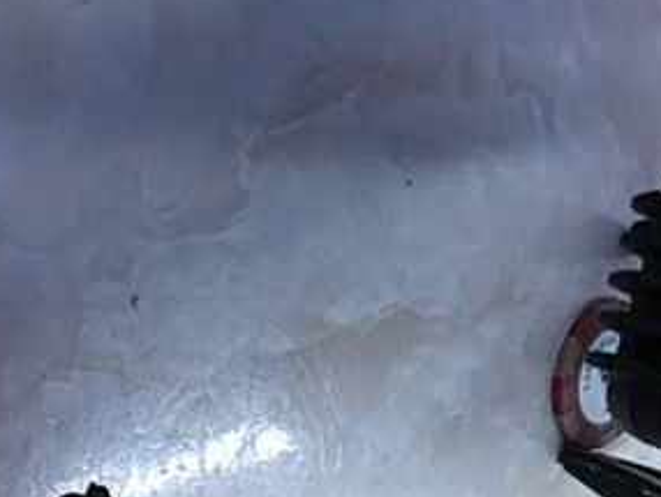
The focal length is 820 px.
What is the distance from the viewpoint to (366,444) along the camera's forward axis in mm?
160

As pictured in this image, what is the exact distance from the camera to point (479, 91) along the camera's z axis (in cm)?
16.8

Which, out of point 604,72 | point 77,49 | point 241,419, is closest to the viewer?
point 77,49

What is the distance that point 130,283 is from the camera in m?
0.128

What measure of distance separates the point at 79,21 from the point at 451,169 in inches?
3.21

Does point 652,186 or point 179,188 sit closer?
point 179,188

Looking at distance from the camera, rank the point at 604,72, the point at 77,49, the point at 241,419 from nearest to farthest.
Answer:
1. the point at 77,49
2. the point at 241,419
3. the point at 604,72

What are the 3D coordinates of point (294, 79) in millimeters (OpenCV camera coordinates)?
(-6, -29, 141)

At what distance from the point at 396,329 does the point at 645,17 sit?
0.113 meters

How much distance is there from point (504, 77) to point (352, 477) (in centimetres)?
9.0

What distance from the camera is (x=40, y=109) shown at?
0.116 m

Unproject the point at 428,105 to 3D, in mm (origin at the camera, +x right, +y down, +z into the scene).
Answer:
(19, -28, 160)

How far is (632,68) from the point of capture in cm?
19.9

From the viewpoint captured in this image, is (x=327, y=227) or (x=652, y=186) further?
(x=652, y=186)

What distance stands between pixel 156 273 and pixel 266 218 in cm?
2.2

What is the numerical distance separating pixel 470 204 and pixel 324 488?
2.58 inches

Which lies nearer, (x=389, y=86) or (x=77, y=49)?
(x=77, y=49)

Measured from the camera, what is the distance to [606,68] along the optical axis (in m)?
0.193

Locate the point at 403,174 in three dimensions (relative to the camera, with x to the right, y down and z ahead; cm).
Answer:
(1.4, -1.4, 15.8)

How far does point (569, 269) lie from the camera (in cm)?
19.2

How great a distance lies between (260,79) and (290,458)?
69 mm

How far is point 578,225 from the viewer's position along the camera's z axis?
19.2cm

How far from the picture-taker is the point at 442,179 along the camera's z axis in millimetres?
164
